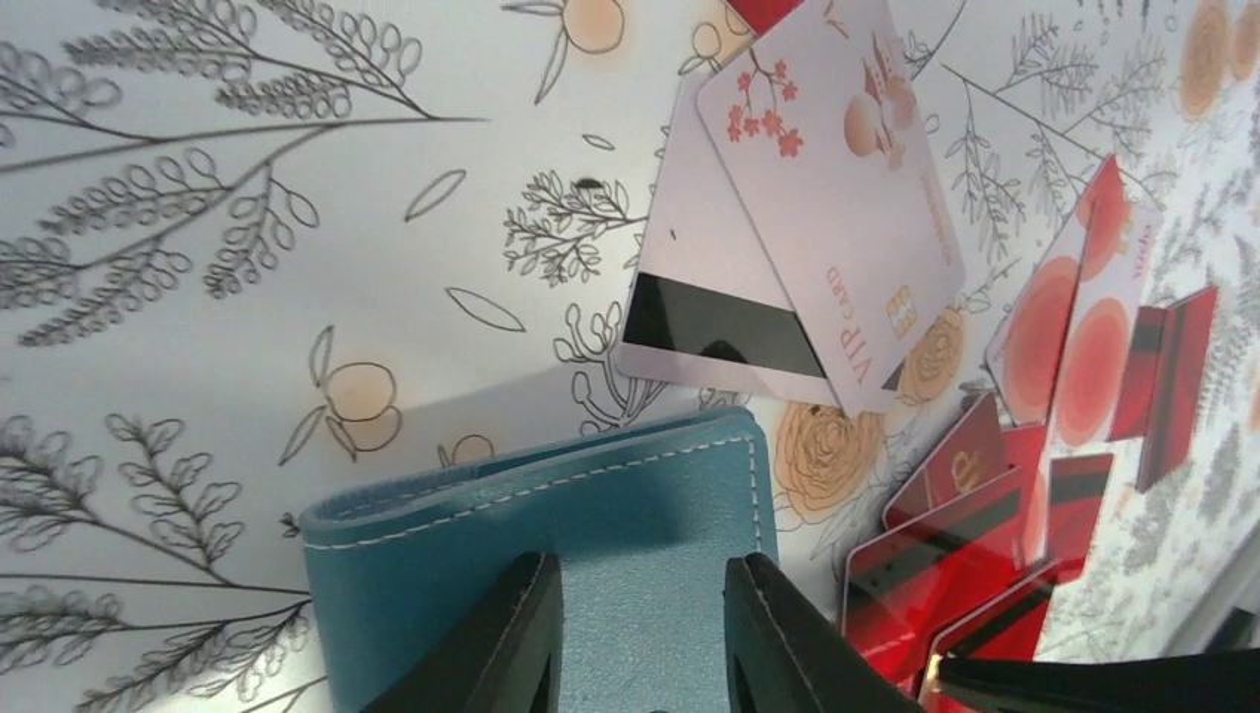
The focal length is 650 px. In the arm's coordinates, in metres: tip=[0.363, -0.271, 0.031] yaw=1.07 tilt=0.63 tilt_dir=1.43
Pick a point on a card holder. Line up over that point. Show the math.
Card holder: pixel (641, 498)
Where the gripper would land: (608, 556)
Gap right in the picture ≈ 0.007 m
Gap up in the picture ≈ 0.008 m
Picture right, in the arm's axes = (cos(yaw), sin(yaw)) = (cos(1.07), sin(1.07)) = (0.480, 0.877)
Picture up, in the arm's axes = (-sin(yaw), cos(yaw)) = (-0.877, 0.480)
Move = gap right × picture right + gap up × picture up = 0.007 × (0.480, 0.877) + 0.008 × (-0.877, 0.480) = (-0.004, 0.010) m
New position = tip + move = (0.363, -0.271) + (-0.004, 0.010) = (0.359, -0.261) m
Length of the move = √((-0.004)² + 0.010²) = 0.011 m
Already lined up (within 0.02 m)? 0.011 < 0.02, so yes
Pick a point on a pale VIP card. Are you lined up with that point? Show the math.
Pale VIP card: pixel (807, 107)
Where the gripper would land: (608, 556)
Gap right in the picture ≈ 0.055 m
Gap up in the picture ≈ 0.074 m
Picture right, in the arm's axes = (cos(yaw), sin(yaw)) = (cos(1.07), sin(1.07)) = (0.480, 0.877)
Picture up, in the arm's axes = (-sin(yaw), cos(yaw)) = (-0.877, 0.480)
Move = gap right × picture right + gap up × picture up = 0.055 × (0.480, 0.877) + 0.074 × (-0.877, 0.480) = (-0.038, 0.084) m
New position = tip + move = (0.363, -0.271) + (-0.038, 0.084) = (0.325, -0.187) m
Length of the move = √((-0.038)² + 0.084²) = 0.092 m
Lined up (within 0.02 m)? 0.092 ≥ 0.02, so no
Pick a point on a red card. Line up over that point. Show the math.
Red card: pixel (965, 464)
Where the gripper would land: (608, 556)
Gap right in the picture ≈ 0.128 m
Gap up in the picture ≈ -0.020 m (measured in the arm's xy plane; from this camera angle, the point appears above the landing spot)
Picture right, in the arm's axes = (cos(yaw), sin(yaw)) = (cos(1.07), sin(1.07)) = (0.480, 0.877)
Picture up, in the arm's axes = (-sin(yaw), cos(yaw)) = (-0.877, 0.480)
Move = gap right × picture right + gap up × picture up = 0.128 × (0.480, 0.877) + (-0.020) × (-0.877, 0.480) = (0.079, 0.103) m
New position = tip + move = (0.363, -0.271) + (0.079, 0.103) = (0.442, -0.168) m
Length of the move = √(0.079² + 0.103²) = 0.130 m
Already lined up (within 0.02 m)? 0.130 ≥ 0.02, so no
